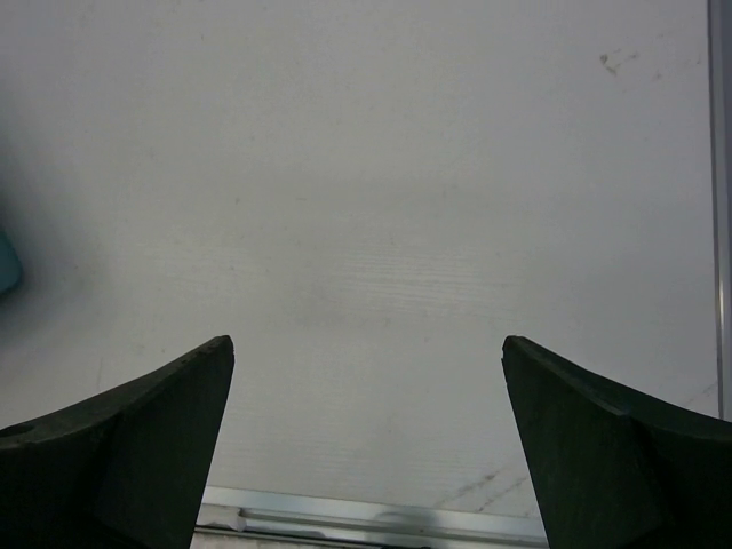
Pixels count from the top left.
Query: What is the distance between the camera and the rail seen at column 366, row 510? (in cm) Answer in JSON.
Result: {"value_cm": 39.7}
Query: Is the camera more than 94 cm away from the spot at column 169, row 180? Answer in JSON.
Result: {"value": false}
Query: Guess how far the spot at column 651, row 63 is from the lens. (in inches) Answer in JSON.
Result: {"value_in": 17.9}
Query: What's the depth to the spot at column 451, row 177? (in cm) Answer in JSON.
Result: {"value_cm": 44.3}
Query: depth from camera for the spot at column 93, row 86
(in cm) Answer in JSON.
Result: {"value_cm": 47.1}
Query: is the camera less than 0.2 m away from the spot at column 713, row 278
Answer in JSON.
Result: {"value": false}
